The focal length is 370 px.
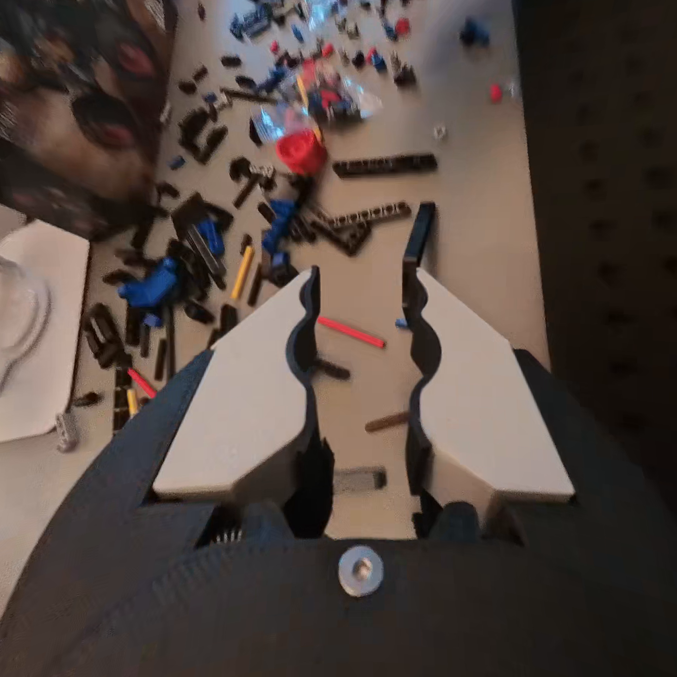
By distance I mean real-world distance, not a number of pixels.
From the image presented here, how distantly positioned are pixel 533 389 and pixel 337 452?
153mm

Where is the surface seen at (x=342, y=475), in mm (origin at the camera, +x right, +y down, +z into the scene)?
(3, 74, 212)

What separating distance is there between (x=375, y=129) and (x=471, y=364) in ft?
0.727

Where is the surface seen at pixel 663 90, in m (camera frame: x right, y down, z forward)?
(0.152, -0.116, 0.155)

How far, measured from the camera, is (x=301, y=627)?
47mm

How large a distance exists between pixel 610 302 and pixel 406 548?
153mm

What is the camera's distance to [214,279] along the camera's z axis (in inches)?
11.07

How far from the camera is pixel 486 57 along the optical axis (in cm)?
22.0

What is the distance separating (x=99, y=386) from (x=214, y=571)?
1.051 feet

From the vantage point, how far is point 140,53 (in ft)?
1.129

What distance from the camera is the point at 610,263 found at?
0.154m

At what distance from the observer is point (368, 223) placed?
0.233m

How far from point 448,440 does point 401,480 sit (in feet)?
0.454

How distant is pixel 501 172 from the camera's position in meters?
0.203

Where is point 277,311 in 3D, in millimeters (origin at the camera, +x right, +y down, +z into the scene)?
(-17, -8, 109)

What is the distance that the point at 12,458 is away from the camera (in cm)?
35.1

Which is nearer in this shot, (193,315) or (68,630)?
(68,630)

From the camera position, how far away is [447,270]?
20.7 centimetres

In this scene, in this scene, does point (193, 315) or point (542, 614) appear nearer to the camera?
point (542, 614)

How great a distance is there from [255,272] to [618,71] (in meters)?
0.236
